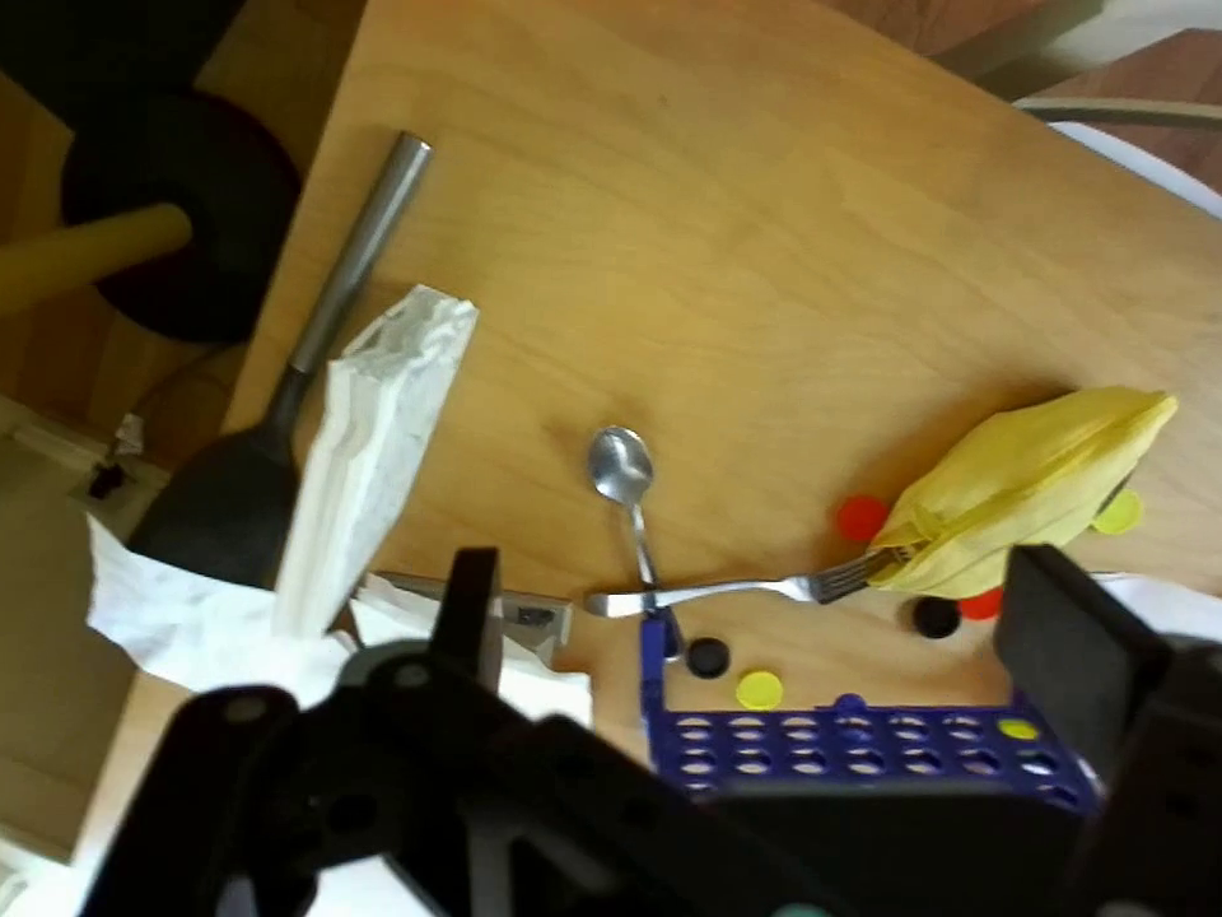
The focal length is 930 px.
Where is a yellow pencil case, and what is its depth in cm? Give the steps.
Location: (1025, 479)
Endpoints: (872, 584), (1159, 392)
Apparent size = √((1159 − 872)² + (584 − 392)²) = 345 px
Actual size ≈ 19.8 cm
Distance from the camera = focal length × actual size ÷ apparent size = 930 × 19.8 ÷ 345 = 53.4 cm
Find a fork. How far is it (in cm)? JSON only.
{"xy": [821, 587], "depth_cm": 64.0}
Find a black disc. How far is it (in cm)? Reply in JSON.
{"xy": [176, 148], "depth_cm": 156.9}
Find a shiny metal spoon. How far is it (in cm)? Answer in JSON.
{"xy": [618, 456], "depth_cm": 61.0}
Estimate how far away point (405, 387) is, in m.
0.532
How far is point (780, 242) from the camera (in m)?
0.555
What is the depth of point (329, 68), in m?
1.510
